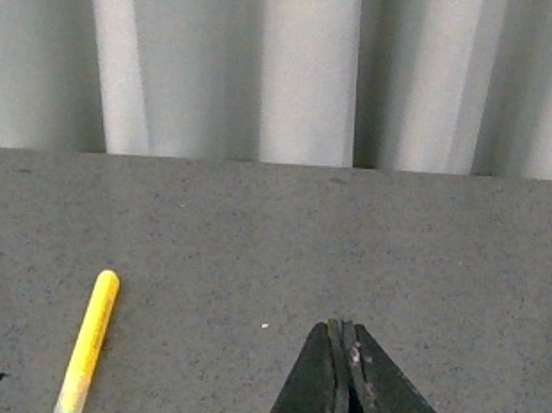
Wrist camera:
Between the spot at (88, 381) and the spot at (259, 68), the object deeper in the scene is the spot at (259, 68).
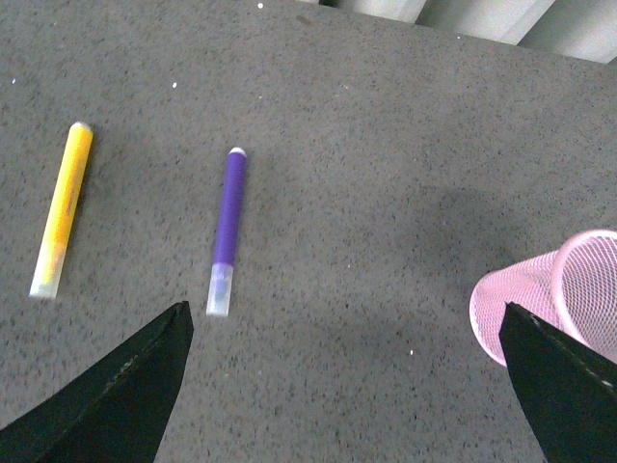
Between the spot at (460, 45) and the spot at (78, 357), the object deeper in the scene is the spot at (460, 45).
